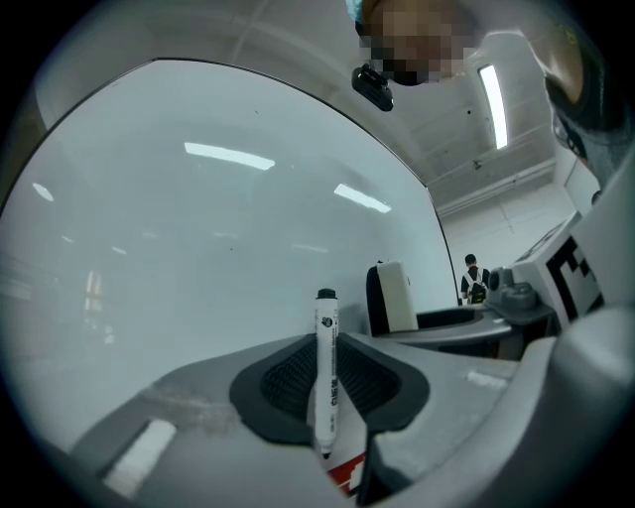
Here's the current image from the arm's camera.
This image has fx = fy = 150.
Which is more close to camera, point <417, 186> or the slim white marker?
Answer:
the slim white marker
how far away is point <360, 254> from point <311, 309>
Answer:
10.9 cm
